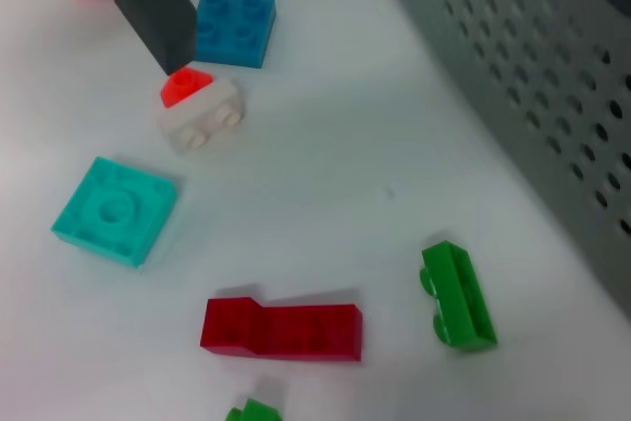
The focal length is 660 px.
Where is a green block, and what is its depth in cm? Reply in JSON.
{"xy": [459, 296], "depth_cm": 20.1}
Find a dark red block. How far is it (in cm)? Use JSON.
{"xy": [281, 330], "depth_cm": 20.6}
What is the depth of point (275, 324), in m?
0.21
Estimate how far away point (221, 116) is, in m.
0.25
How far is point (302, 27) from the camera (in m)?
0.28
